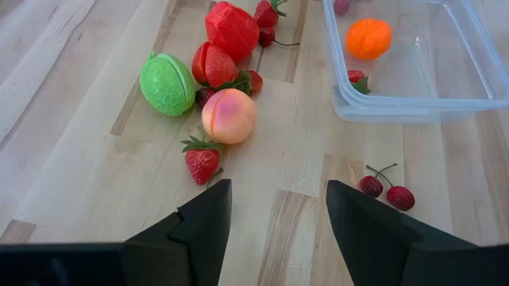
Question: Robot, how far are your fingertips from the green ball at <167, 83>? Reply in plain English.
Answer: Measured from the fingertips, the green ball at <167, 83> is 182 mm away.

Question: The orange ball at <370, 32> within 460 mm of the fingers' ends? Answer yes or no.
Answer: yes

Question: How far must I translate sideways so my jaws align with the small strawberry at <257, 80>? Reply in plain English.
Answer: The lateral offset of the small strawberry at <257, 80> from the gripper fingertips is 10 mm to the left.

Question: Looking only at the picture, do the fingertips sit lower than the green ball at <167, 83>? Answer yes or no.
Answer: Yes.

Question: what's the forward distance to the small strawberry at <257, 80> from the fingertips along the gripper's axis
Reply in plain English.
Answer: Along the tool axis, the small strawberry at <257, 80> sits beyond the tool tip by 197 mm.

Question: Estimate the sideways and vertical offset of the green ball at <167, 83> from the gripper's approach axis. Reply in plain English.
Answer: To line the gripper up with the green ball at <167, 83> in its own frame, it should move 96 mm to the left and 28 mm up.

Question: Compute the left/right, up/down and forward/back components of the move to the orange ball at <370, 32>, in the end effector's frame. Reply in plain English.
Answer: The hand-frame displacement from the fingertips to the orange ball at <370, 32> is 119 mm to the right, 78 mm up and 224 mm forward.

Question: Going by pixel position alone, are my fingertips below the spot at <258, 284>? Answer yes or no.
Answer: No.

